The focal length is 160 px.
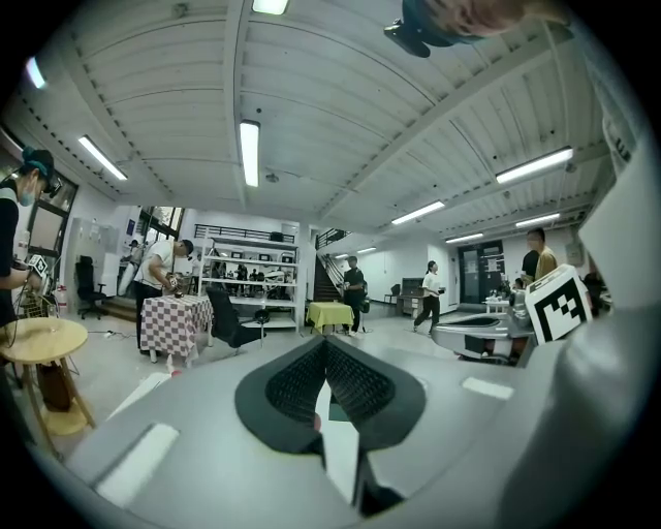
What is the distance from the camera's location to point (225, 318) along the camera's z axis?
1.467 metres

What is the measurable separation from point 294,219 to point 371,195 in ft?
6.476

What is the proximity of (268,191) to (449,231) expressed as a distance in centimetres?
566.4

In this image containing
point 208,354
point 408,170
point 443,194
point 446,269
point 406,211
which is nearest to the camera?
point 208,354

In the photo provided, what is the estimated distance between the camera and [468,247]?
4.907 m

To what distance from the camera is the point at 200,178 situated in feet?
7.625

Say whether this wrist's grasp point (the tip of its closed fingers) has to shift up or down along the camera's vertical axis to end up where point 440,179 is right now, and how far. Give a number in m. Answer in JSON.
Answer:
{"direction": "up", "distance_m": 1.530}

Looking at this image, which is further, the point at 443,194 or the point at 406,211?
the point at 406,211

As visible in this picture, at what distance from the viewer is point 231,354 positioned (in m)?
1.822

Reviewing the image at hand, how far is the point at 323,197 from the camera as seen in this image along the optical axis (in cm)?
327.3

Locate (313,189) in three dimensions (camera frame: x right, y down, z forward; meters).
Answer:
(-0.263, -1.487, 2.970)

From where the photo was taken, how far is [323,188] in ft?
9.566

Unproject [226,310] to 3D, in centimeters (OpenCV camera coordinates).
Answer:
(-102.4, 48.6, 141.0)

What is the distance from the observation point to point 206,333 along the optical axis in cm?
232.7

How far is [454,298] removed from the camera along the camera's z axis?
4.986m

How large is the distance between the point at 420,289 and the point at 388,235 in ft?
7.021

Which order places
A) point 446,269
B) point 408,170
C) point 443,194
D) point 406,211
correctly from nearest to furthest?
point 408,170, point 443,194, point 406,211, point 446,269

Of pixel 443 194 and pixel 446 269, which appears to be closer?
pixel 443 194

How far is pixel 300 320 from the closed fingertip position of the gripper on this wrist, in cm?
365.4

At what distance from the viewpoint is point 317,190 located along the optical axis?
3.006 m

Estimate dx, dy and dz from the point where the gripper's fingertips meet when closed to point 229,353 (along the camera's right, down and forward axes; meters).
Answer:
(-1.392, 1.248, 1.735)

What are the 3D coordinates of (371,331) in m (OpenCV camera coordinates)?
(1.057, 1.609, 3.445)

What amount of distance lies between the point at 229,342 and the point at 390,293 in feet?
17.562

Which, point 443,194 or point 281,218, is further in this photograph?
point 281,218

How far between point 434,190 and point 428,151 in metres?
1.135

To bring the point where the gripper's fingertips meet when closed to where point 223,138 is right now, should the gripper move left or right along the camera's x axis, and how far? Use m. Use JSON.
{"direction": "left", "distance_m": 1.418}

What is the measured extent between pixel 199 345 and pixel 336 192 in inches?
144.31
